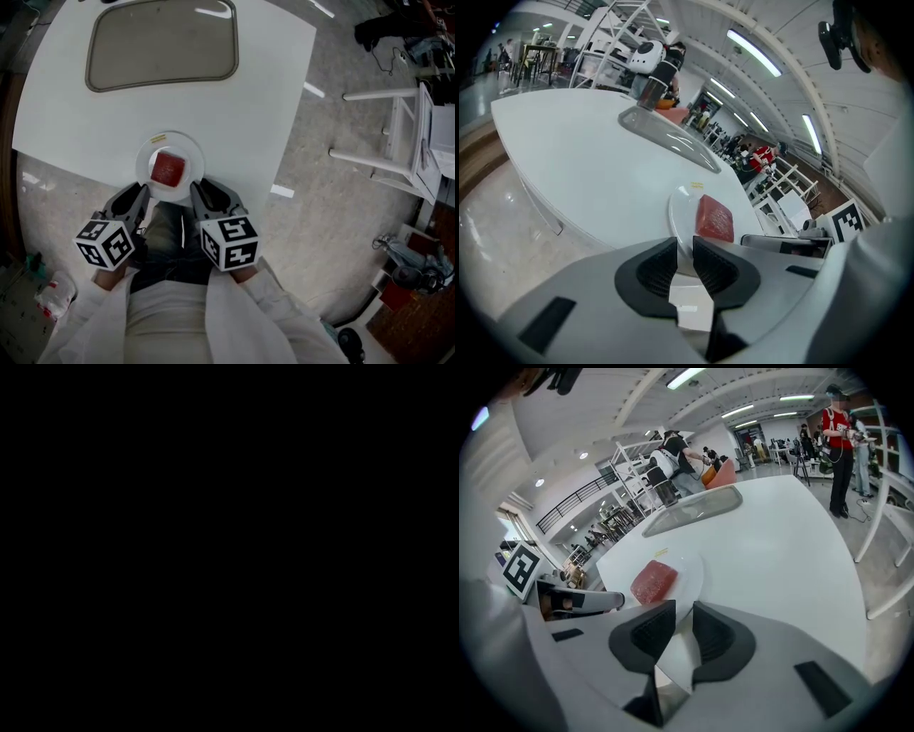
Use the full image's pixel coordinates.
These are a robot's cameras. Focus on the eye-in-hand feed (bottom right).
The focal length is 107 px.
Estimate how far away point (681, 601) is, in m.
0.12
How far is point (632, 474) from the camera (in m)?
1.64
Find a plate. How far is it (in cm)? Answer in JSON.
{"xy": [690, 571], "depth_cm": 15.7}
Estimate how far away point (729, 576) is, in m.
0.12
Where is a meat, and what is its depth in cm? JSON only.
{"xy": [654, 580], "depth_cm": 14.4}
